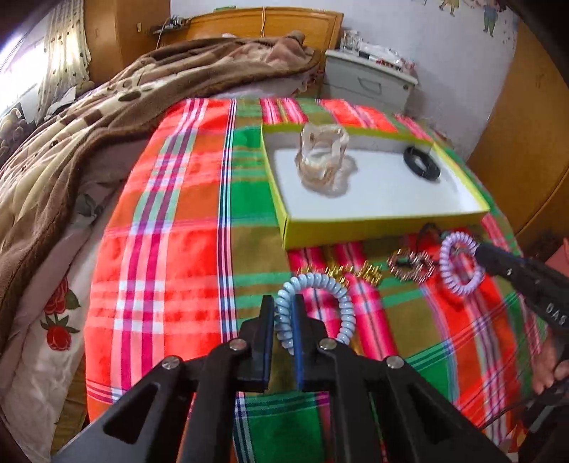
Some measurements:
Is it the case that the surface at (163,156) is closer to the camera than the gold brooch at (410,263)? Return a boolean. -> False
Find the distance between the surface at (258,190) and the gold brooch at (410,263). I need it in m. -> Somewhere around 0.157 metres.
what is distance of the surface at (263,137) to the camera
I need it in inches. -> 8.2 inches from the camera.
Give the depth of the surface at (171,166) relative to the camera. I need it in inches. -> The depth is 8.6 inches.
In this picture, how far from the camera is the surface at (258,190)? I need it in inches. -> 8.1 inches or so.
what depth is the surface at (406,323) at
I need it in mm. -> Estimated at 142 millimetres.
